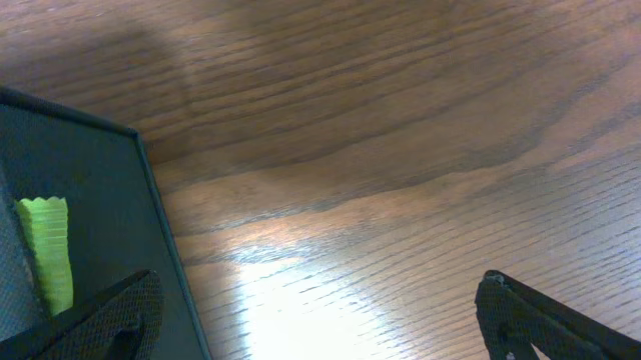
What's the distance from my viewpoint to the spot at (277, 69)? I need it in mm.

163 mm

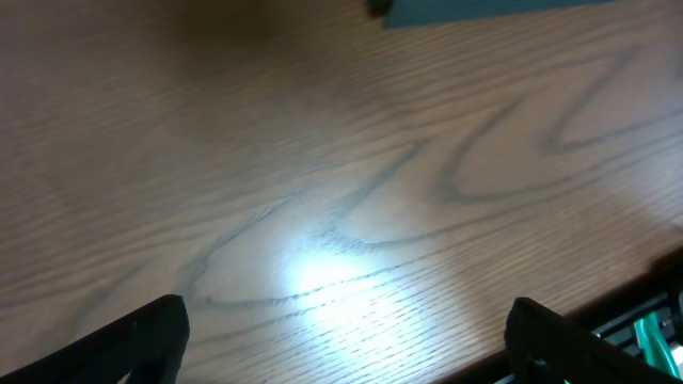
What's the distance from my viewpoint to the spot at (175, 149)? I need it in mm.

227 mm

